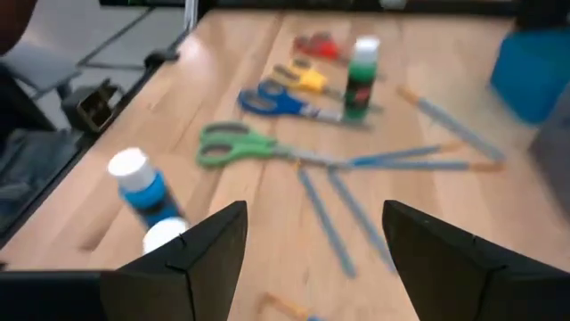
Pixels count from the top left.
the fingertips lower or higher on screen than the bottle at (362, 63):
lower
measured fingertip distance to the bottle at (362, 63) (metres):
0.272
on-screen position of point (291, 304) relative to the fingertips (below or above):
below
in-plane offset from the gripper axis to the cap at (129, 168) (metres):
left: 0.125 / down: 0.021
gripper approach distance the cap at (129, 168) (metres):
0.098
